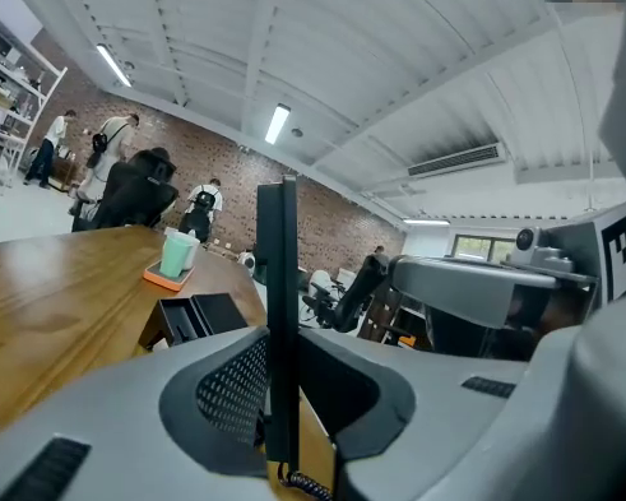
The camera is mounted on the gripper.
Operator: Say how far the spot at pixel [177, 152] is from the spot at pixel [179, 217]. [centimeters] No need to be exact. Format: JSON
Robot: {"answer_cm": 149}
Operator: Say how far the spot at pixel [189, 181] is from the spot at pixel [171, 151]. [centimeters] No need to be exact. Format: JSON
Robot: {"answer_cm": 86}
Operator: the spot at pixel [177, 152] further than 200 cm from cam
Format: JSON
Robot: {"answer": true}
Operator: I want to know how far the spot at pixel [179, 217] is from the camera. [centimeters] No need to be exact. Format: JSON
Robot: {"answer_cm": 343}
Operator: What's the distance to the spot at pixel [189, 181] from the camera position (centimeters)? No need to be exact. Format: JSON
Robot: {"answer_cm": 343}
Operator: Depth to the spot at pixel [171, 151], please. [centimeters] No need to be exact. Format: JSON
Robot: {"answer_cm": 316}
